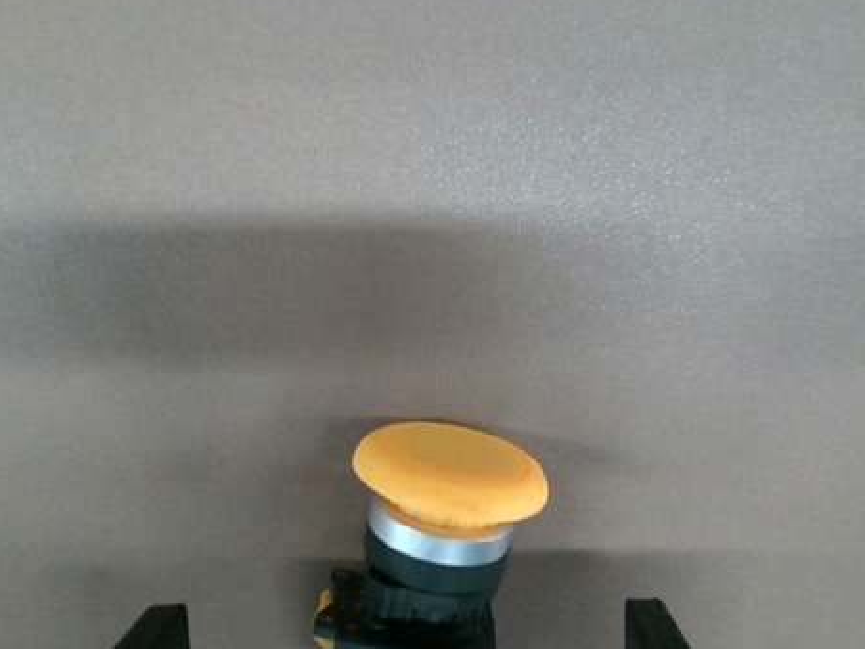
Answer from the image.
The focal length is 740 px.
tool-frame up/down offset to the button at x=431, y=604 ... up 0.011 m
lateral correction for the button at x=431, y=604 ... right 0.006 m
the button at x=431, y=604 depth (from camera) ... 0.146 m
